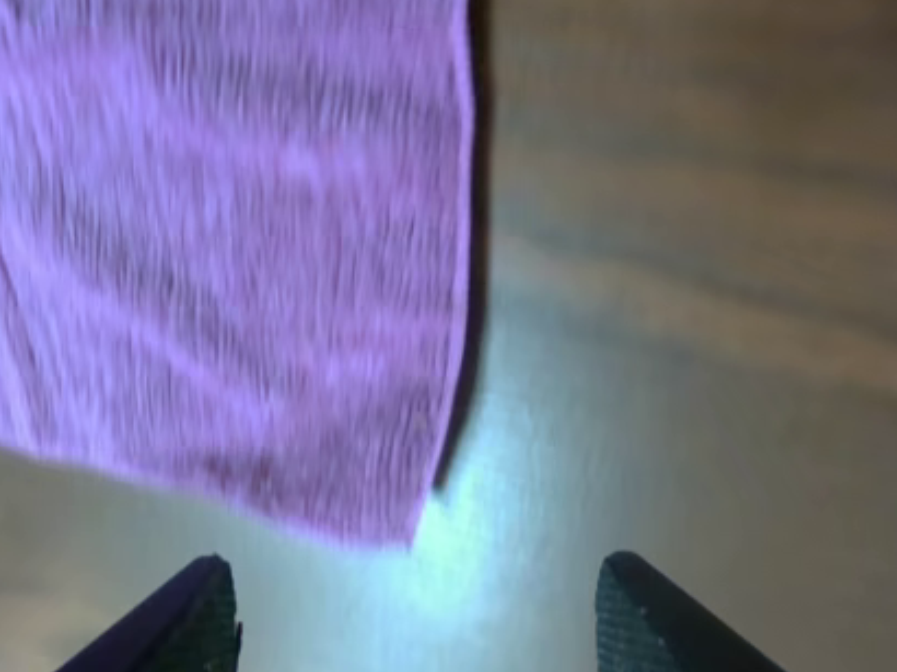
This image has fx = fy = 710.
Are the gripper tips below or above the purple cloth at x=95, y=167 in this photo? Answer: below
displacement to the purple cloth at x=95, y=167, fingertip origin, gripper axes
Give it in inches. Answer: 3.9 in to the left, 1.2 in up, 6.0 in forward
